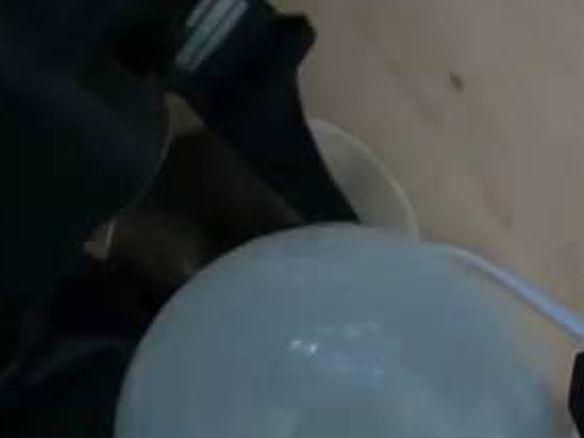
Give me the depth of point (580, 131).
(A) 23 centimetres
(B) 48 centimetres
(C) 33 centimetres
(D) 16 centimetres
(A) 23 centimetres
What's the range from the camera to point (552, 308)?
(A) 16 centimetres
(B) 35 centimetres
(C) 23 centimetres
(C) 23 centimetres
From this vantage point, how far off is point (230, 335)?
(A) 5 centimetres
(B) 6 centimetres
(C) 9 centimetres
(C) 9 centimetres
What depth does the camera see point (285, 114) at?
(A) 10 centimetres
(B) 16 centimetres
(B) 16 centimetres
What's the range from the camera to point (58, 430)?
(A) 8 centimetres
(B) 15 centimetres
(A) 8 centimetres
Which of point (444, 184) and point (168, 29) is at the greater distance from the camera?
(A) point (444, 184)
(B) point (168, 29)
(A) point (444, 184)
